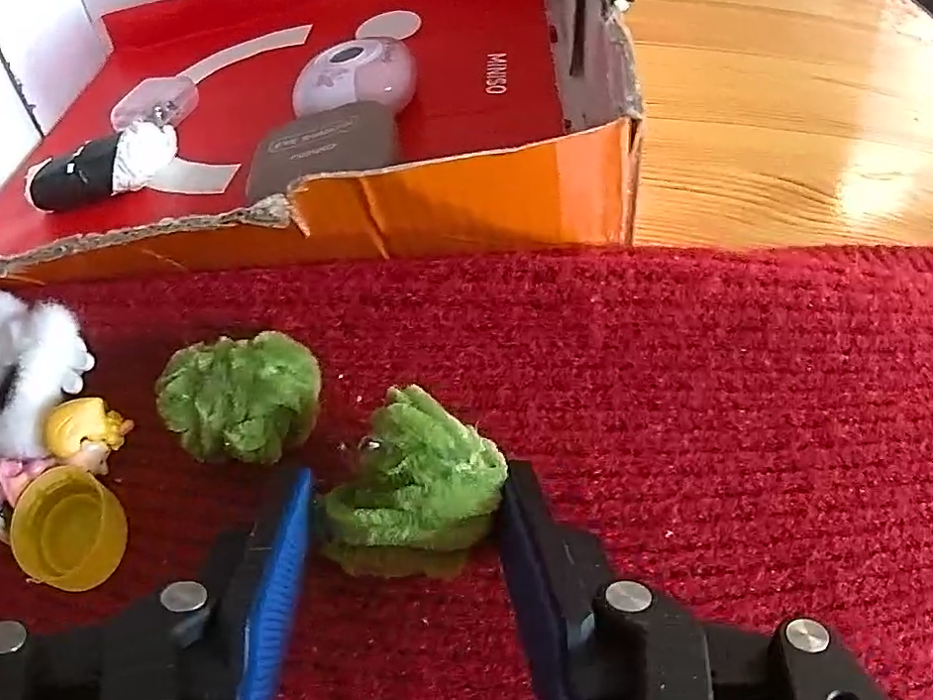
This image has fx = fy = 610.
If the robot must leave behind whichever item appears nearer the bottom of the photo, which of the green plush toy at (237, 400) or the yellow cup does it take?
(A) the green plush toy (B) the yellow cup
(A)
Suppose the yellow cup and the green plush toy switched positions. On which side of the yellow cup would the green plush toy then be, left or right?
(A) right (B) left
(B)
